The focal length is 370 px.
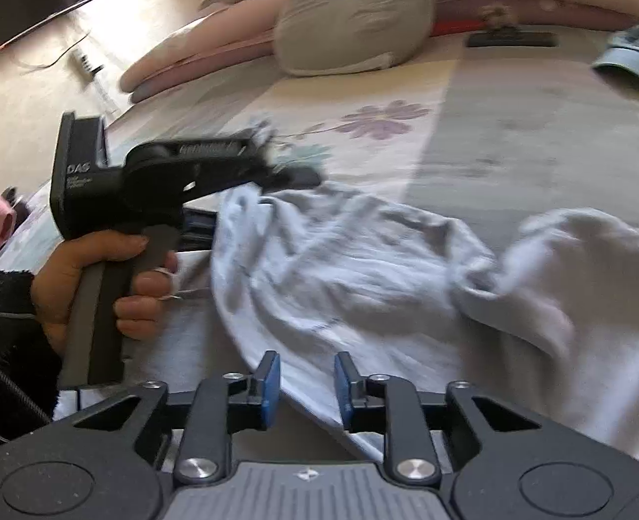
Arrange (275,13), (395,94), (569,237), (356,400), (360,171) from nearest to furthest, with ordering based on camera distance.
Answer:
(356,400) < (569,237) < (360,171) < (395,94) < (275,13)

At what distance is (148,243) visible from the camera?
0.23 meters

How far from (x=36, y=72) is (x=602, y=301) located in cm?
214.3

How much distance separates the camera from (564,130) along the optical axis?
28.1 cm

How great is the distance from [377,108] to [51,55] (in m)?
1.90

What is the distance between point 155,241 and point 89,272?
2.06 inches

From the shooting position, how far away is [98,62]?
5.081 feet

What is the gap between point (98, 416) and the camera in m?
0.07

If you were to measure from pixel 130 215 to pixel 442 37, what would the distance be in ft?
2.15

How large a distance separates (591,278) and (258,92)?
2.091 feet

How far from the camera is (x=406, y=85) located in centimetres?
45.7

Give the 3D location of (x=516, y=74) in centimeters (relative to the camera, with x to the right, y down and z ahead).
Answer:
(26.1, -24.7, 39.5)

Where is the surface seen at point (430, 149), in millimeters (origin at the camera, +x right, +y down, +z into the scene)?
(104, -103, 325)

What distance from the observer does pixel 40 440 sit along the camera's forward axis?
0.166 feet

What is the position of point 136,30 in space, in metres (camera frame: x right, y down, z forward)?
(-1.078, -1.391, 1.706)

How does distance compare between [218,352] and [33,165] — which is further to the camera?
[33,165]

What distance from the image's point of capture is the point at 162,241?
0.24 m

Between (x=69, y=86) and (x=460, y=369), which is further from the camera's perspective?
(x=69, y=86)

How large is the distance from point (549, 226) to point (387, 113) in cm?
28.5

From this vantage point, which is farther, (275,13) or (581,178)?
(275,13)

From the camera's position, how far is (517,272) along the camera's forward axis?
155mm

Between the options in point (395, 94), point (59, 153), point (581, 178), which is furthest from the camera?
point (395, 94)

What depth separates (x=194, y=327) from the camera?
258mm
